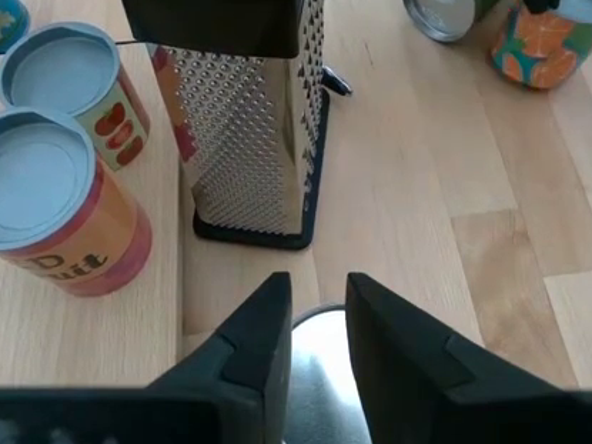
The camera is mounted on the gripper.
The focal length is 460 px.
Input: Who is nearer to the camera, the metal grater @ (253, 124) or pixel (163, 289)?
Output: the metal grater @ (253, 124)
Input: Where along the depth axis is the silver-top can @ (325, 396), counting from the camera, in millimetres?
Output: 178 mm
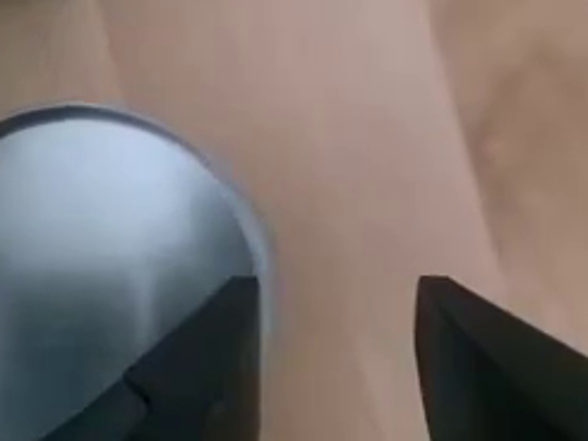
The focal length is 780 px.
Input: Who is nearer to the camera, pixel (562, 204) or the silver-topped can @ (56, 291)?
Output: the silver-topped can @ (56, 291)
Input: Where along the depth axis is pixel (310, 101), counting from the camera, in millimetres?
Output: 227 mm
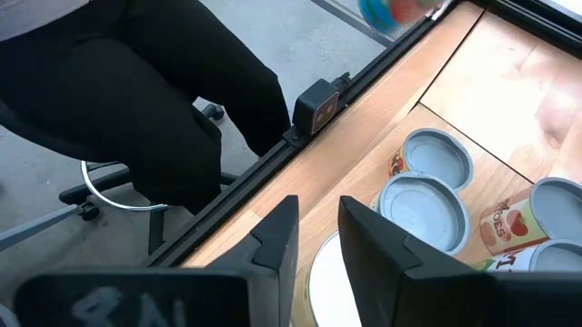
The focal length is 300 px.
Input: Who is nearer to the camera, the white-topped can @ (323, 286) or pixel (224, 128)?
Output: the white-topped can @ (323, 286)
Input: Where along the depth axis is pixel (147, 173), counting from the camera, in millimetres?
Output: 509 mm
